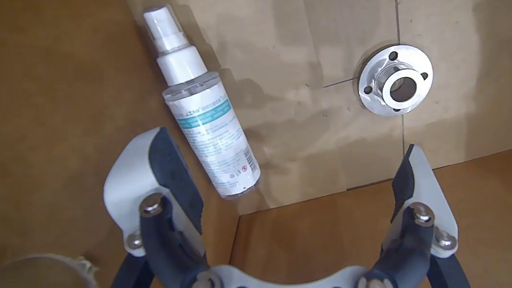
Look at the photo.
[request] Report the longest visible dimension of the spray bottle. (Unit: meters) Leave out the unit.
[reply] 0.14
[request] Is the spray bottle's width under 0.081m? (Y/N)
[reply] Y
[request] How far away does the round metal flange seen at column 394, row 80 sit from the point where this was shot, in meters? Leave out the unit.
[reply] 0.16
[request] Estimate how far from the lens the spray bottle is. (Unit: meters) Leave out the unit.
[reply] 0.14
